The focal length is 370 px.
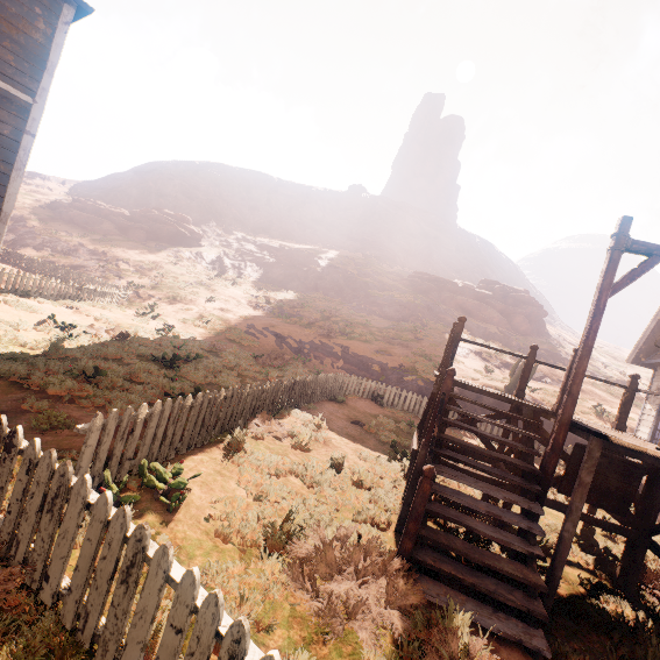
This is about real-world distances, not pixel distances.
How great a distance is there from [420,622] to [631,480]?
4252 millimetres

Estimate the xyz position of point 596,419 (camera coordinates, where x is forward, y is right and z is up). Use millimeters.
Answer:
(20137, 14662, -4879)

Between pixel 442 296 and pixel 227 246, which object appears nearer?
pixel 442 296

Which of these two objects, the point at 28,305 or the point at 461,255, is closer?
the point at 28,305

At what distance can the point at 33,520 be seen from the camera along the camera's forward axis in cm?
313

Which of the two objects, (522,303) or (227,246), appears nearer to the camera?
(522,303)

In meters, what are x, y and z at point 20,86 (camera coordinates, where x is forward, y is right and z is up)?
(6.98, -5.69, 4.50)

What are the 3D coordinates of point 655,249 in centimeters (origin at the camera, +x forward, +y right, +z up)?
(528, 473, 118)

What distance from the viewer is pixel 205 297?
29.6m

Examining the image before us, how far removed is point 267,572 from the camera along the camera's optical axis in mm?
3853

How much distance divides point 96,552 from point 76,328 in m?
14.0

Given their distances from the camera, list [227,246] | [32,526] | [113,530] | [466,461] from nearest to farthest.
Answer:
1. [113,530]
2. [32,526]
3. [466,461]
4. [227,246]

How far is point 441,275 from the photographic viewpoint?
61033 millimetres

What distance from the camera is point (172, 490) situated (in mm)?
5053

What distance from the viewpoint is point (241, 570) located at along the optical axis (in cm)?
394

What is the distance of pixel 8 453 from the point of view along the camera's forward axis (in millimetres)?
3353

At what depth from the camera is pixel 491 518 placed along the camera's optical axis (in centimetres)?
737

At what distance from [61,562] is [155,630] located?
0.89 meters

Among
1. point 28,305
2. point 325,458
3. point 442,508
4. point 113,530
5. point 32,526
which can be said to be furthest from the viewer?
point 28,305

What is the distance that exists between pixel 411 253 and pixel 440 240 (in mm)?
9423

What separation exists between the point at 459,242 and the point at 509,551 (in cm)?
7376

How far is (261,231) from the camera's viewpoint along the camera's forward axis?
59.8 m

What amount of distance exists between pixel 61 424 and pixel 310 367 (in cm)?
1596
